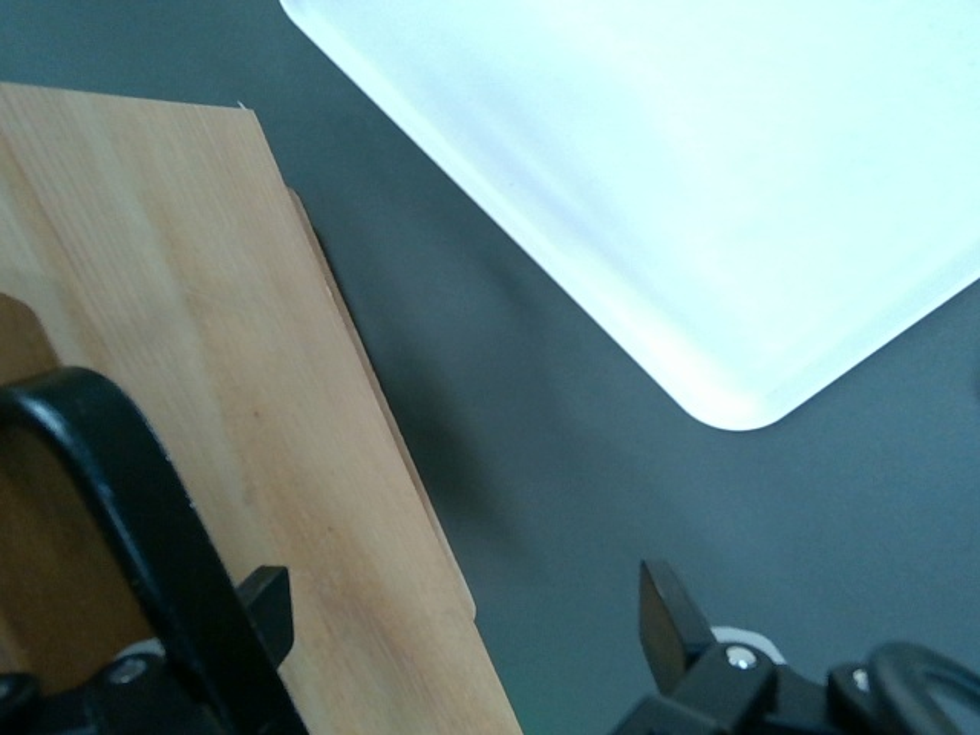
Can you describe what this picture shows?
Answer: A light wooden object with a curved black bar in front of it is on the left, a white item with a rounded corner is at the upper right, and black gripper parts show along the bottom, all against a dark grey surface.
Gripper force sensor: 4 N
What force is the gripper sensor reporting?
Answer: The gripper force sensor reads 4 N.
Is the point located at (140, 521) located at the right of the gripper, in this picture? Return a boolean.
Answer: False
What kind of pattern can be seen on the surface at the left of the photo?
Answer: It has a streaky wood grain pattern.
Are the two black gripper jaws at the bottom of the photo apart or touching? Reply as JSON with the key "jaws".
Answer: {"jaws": "apart"}
